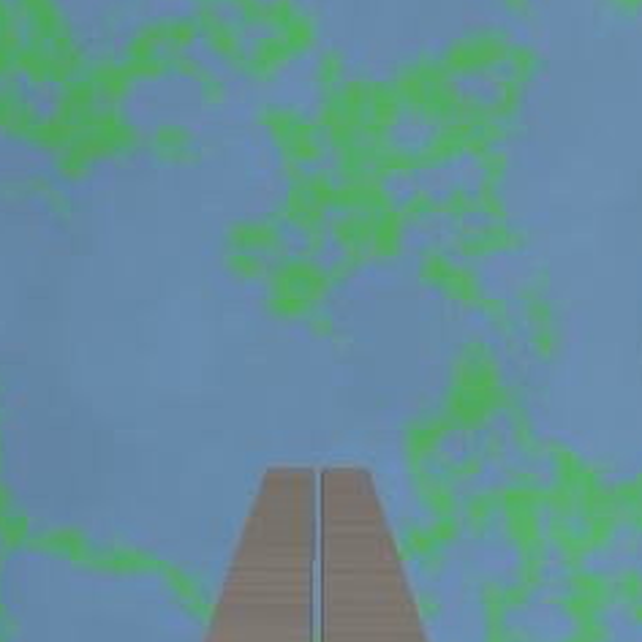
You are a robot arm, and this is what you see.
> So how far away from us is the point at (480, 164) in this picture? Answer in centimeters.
about 32.1 cm
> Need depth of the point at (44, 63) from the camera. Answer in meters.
about 0.311 m
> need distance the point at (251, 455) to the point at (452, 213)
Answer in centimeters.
about 7.2 cm
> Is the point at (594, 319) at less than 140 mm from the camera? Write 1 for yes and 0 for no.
0
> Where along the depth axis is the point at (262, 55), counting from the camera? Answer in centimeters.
about 31.5 cm
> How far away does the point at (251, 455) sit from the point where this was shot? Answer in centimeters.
about 32.1 cm
